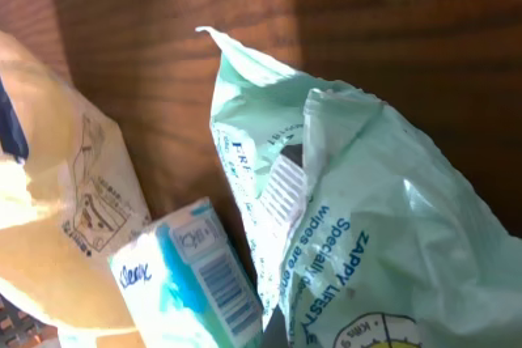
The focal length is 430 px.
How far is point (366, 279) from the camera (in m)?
0.06
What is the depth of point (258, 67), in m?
0.10
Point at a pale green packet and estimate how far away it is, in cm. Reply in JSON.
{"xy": [398, 289], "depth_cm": 6.3}
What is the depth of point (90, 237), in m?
0.17
